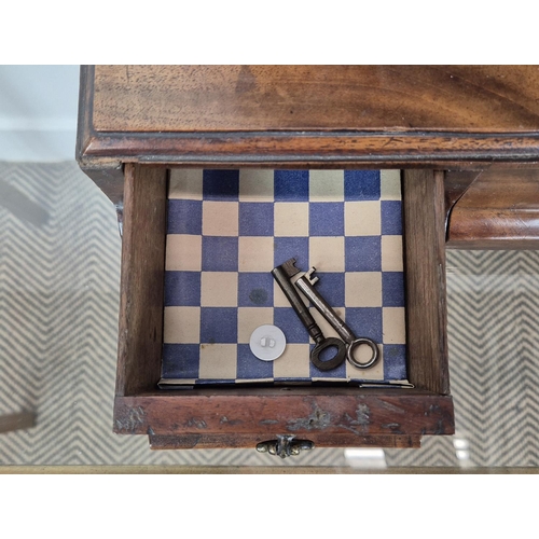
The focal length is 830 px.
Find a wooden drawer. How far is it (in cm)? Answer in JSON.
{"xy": [279, 401], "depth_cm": 36.2}
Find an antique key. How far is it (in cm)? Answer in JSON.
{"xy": [308, 319], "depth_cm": 43.7}
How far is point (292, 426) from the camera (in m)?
0.362
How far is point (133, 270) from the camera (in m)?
0.383
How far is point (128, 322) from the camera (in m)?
0.377
